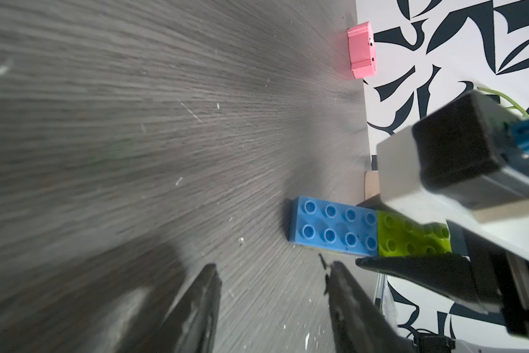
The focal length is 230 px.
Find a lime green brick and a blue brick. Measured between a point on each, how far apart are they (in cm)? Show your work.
Lime green brick: pixel (406, 237), depth ≈ 16.1 cm
Blue brick: pixel (329, 225), depth ≈ 16.0 cm
Offset across the image ≈ 5.4 cm
Depth offset = 16.1 - 16.0 = 0.1 cm
Total distance = √(offset across the image² + depth offset²) = √(5.4² + 0.1²) = 5.4 cm
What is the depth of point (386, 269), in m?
0.154
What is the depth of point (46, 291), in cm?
5.9
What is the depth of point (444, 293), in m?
0.133
